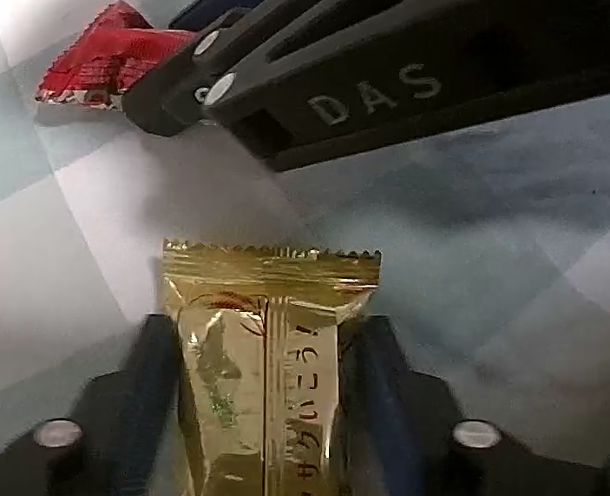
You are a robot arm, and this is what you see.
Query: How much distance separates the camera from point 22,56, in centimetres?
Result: 17.0 cm.
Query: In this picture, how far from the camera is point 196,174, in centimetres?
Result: 15.4 cm.
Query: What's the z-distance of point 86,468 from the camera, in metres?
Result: 0.072 m.
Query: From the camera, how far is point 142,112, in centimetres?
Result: 14.4 cm.
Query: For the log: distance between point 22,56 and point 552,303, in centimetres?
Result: 19.7 cm.
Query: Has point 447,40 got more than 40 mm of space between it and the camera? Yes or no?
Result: Yes.
